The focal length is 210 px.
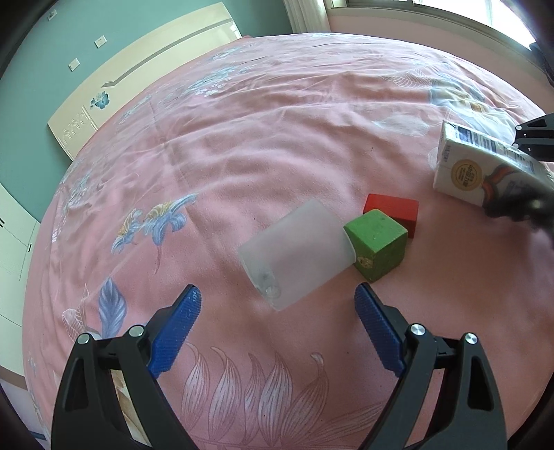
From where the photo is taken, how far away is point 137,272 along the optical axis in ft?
0.545

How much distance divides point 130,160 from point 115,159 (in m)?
0.120

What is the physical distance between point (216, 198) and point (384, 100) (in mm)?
250

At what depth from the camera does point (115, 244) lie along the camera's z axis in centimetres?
20.1

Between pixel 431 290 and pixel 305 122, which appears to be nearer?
pixel 431 290

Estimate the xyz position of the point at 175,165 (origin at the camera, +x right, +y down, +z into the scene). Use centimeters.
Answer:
(-14.0, -8.7, 25.1)

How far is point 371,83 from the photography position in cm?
24.5

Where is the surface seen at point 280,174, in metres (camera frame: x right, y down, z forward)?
(0.001, -0.051, 0.190)

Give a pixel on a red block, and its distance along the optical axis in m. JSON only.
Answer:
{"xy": [393, 211], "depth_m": 0.128}

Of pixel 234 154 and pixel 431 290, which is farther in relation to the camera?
pixel 234 154

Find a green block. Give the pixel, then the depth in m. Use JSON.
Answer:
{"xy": [376, 243], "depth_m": 0.108}

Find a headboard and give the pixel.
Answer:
[139,72]

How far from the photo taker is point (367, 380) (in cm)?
8.8

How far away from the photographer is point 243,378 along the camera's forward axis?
0.108m

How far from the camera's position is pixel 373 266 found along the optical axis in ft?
0.363

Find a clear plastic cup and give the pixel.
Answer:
(295, 251)

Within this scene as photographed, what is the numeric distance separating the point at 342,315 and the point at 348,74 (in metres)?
0.355

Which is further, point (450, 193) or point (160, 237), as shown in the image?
point (160, 237)

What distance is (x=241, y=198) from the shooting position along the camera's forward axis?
185 mm

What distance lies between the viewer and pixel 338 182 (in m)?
0.173
